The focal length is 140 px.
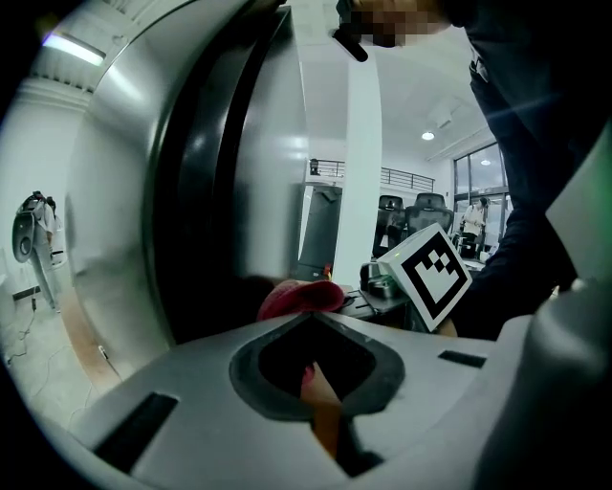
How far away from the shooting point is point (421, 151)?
4.594m

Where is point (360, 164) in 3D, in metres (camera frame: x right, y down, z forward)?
(0.317, -0.462, 0.797)

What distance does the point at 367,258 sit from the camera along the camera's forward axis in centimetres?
86.8

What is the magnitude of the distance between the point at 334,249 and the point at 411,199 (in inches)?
232.50

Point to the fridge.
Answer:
(207, 191)

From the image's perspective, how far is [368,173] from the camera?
2.623 feet

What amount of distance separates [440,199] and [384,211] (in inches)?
27.23

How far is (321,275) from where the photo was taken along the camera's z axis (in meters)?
1.340

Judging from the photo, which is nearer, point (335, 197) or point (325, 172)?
point (335, 197)

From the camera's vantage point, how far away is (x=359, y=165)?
80.0 centimetres

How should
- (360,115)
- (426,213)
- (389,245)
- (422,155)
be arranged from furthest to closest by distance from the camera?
(422,155) > (389,245) > (426,213) > (360,115)

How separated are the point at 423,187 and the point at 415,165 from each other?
1001 millimetres

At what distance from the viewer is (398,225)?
66.50 inches

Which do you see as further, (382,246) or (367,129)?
(382,246)

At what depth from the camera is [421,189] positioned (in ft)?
16.749

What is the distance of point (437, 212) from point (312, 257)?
1.366 m

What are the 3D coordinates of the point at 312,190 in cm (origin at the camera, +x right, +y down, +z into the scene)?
(2.9, -46.0, 132.1)

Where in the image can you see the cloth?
(299, 297)

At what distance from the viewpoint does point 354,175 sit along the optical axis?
2.668 feet
